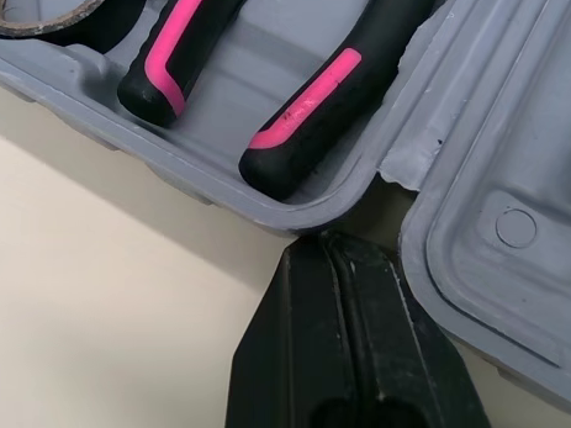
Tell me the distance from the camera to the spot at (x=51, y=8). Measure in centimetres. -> 11.1 centimeters.
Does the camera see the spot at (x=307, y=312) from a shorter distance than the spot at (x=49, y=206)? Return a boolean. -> True
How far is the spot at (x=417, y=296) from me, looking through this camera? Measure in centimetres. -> 7.6 centimeters.
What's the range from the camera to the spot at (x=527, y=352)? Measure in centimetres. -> 7.7 centimeters.
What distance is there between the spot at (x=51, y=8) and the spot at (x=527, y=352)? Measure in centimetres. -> 12.2 centimeters.
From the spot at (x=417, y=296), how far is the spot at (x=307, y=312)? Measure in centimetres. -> 2.0 centimeters.
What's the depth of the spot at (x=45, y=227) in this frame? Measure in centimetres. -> 10.7 centimeters.
